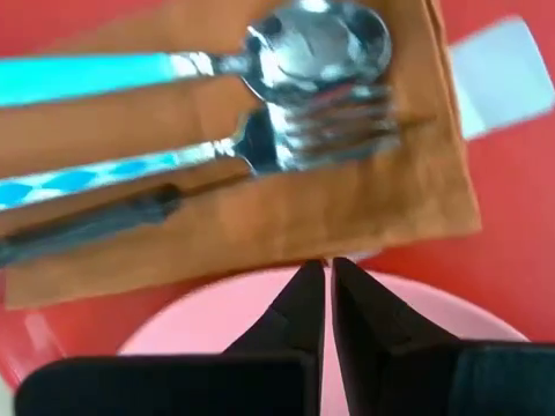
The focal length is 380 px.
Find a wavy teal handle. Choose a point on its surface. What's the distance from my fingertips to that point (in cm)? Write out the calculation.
Where the fingertips would meet: pixel (324, 273), depth ≈ 10.9 cm
Wavy teal handle: pixel (13, 81), depth ≈ 16.4 cm
Ahead = object depth - fingertip depth = 16.4 - 10.9 = 5.5 cm
Right of the fingertips ≈ -13.2 cm
Down from the fingertips ≈ -7.5 cm
Straight-line distance = sqrt(ahead^2 + right^2 + down^2) = sqrt(5.5^2 + (-13.2)^2 + (-7.5)^2) = 16.1 cm
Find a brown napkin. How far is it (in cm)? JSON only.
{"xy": [389, 200], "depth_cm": 14.6}
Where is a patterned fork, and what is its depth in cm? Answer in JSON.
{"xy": [330, 132], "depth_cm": 14.8}
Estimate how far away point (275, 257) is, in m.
0.162
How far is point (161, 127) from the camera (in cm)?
16.3
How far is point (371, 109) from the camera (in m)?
0.143
